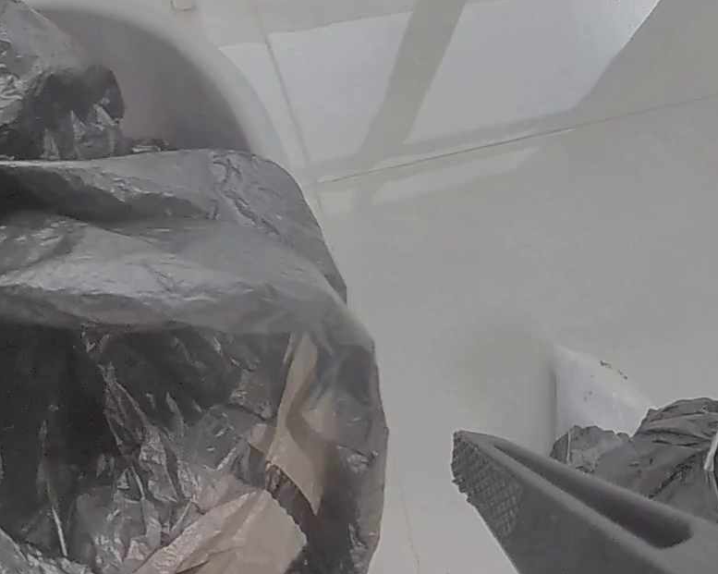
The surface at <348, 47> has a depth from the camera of 45.1 cm.
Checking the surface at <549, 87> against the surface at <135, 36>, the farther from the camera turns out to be the surface at <549, 87>.
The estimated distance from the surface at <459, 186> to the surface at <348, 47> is 17.9 cm.
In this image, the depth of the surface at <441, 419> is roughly 37.9 cm.
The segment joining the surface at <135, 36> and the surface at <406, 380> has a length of 31.0 cm.
